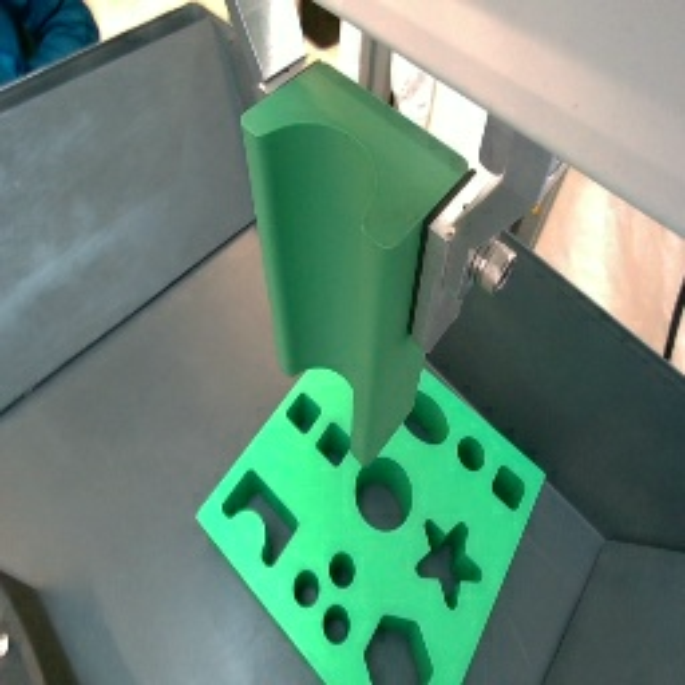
### How far into the scene is the spot at pixel column 392, row 638, counting from the camera?
A: 20.9 centimetres
B: 36.7 centimetres
B

### What's the length of the vector from the spot at pixel column 177, row 541 to the spot at pixel column 418, row 183?
A: 73.6 centimetres
B: 144.4 centimetres
C: 37.5 centimetres
D: 283.2 centimetres
C

### Estimate the true distance between the spot at pixel column 656, row 488 and the spot at pixel column 392, row 638.
A: 17.4 centimetres
B: 25.2 centimetres
B

